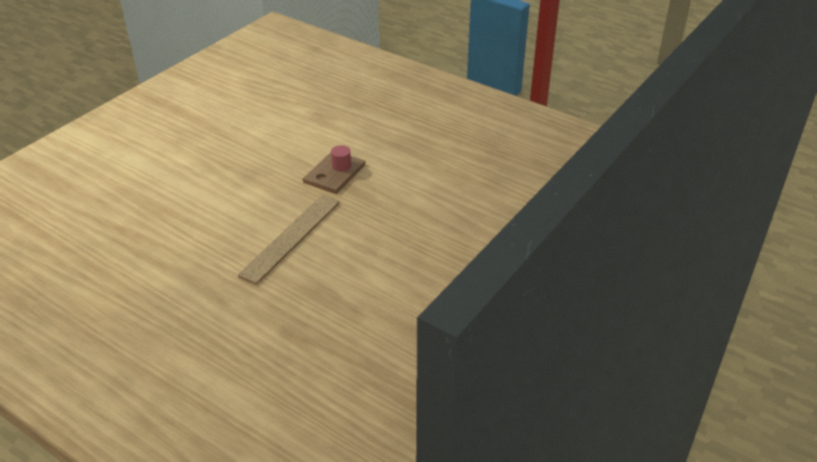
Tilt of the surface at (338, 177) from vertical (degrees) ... 89
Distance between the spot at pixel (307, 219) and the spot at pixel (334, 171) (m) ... 0.11
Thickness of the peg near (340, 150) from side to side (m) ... 0.03
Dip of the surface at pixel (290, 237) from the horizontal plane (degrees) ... 0
